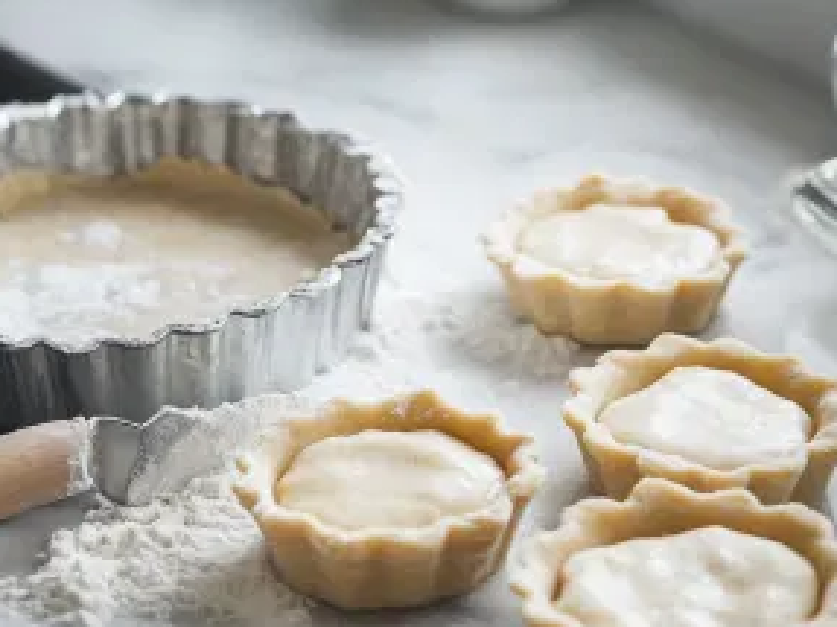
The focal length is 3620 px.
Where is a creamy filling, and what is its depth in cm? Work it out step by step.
Position in the image: (689, 593)
Opposite edges: (558, 593), (818, 590)
Span in pixels = √((818 - 558)² + (593 - 590)²) = 260 px
Actual span ≈ 6.8 cm
Depth = focal length · actual span / span in pixels = 3620 · 6.8 / 260 = 94.7 cm
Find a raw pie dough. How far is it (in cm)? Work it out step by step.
Position in the image: (389, 500)
Opposite edges: (243, 505), (538, 485)
Span in pixels = √((538 - 243)² + (505 - 485)²) = 296 px
Actual span ≈ 8.1 cm
Depth = focal length · actual span / span in pixels = 3620 · 8.1 / 296 = 99.1 cm
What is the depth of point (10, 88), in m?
1.343
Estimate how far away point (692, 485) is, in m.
0.991
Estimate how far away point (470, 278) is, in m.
1.155
